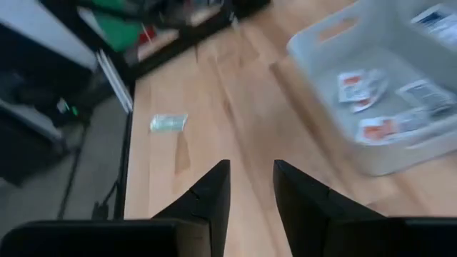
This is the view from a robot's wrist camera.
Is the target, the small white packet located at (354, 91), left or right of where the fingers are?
Right.
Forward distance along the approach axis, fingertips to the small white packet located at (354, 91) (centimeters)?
Approx. 20.8cm.
